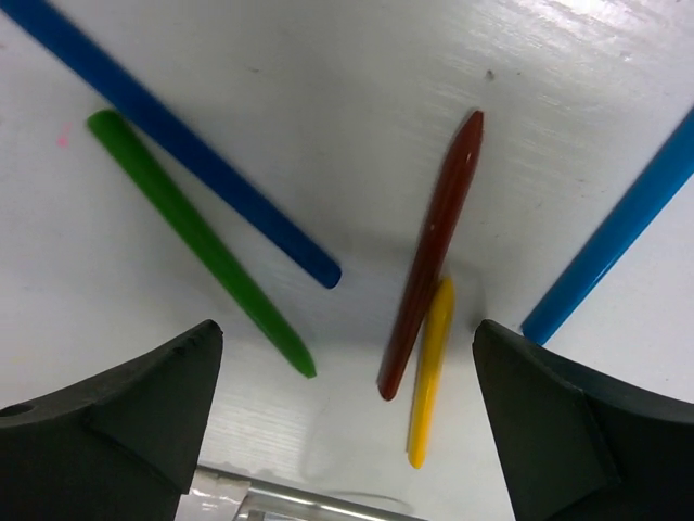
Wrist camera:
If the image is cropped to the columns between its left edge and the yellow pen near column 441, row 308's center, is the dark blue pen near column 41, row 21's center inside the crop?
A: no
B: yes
B
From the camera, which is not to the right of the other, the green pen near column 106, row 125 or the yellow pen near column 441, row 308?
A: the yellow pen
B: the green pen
B
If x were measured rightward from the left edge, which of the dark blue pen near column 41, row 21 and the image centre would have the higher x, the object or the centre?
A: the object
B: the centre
B
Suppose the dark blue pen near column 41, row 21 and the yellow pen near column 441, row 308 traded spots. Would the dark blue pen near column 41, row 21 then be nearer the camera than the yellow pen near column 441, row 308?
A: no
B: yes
A
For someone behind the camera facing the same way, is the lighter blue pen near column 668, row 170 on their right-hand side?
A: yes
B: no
A
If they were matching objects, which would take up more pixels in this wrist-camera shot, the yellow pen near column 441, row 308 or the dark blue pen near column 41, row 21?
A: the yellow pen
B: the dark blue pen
B
